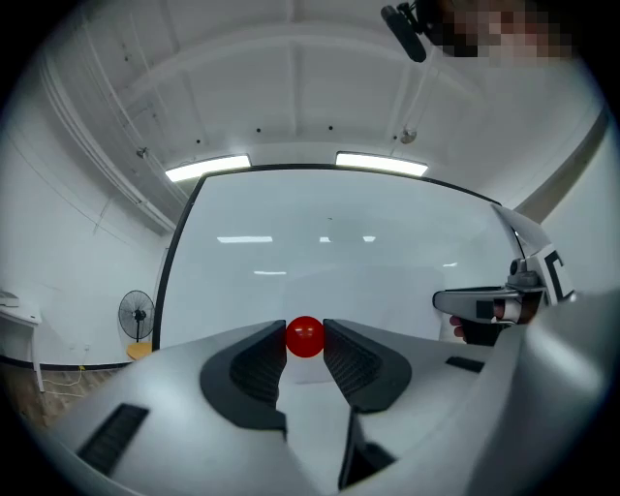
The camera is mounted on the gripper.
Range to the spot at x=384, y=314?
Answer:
Around 7.7 inches
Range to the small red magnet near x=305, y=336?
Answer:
Around 3.9 inches
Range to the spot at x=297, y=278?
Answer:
Around 8.5 inches
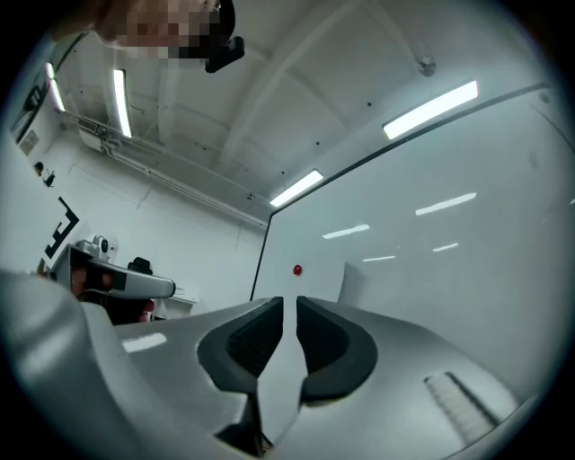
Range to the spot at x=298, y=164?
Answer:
Around 108.4 inches
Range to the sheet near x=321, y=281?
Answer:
Around 12.1 inches
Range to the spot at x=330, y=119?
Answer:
Around 70.7 inches
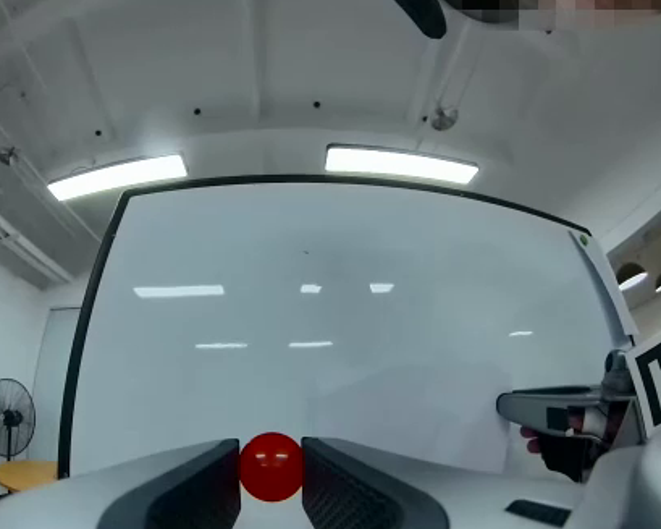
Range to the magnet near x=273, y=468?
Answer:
Around 3.1 inches
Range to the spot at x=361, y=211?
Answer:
Around 15.5 inches
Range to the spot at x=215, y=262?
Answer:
Around 11.7 inches
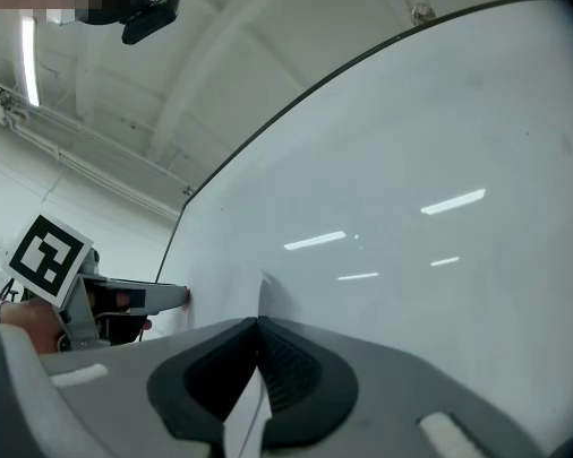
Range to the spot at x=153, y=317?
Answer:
Around 11.1 inches
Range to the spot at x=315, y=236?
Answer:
Around 4.5 inches
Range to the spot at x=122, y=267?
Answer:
Around 74.8 inches
